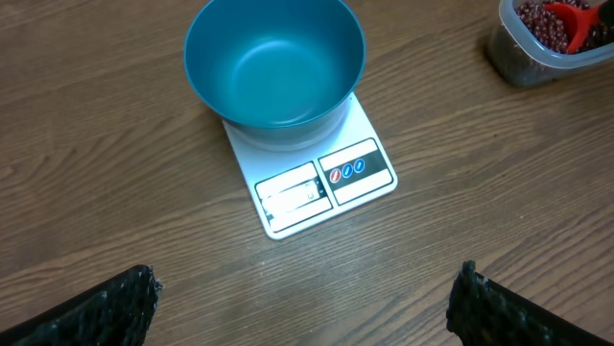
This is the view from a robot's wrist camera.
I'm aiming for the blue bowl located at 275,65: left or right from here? Hmm, left.
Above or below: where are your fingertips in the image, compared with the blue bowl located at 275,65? The fingertips appear below the blue bowl located at 275,65 in the image.
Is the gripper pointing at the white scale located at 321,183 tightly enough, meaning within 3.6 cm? No.
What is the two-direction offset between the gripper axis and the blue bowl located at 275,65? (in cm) In the gripper's frame, pointing the fingers straight at the blue bowl located at 275,65 calls for a shift of 3.6 cm left and 2.7 cm up.
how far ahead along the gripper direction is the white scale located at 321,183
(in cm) Approximately 22.2 cm.
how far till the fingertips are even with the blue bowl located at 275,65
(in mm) 295 mm more.
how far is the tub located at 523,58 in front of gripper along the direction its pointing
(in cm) Something like 30.5 cm.
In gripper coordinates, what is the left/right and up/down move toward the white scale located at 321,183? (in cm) The gripper should go 1.5 cm right and 8.2 cm down.
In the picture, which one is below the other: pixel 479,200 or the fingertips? The fingertips appear below pixel 479,200 in the picture.
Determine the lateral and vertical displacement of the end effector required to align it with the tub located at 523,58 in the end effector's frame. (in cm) The in-plane displacement from the gripper axis to the tub located at 523,58 amounts to 24.6 cm right and 3.6 cm up.
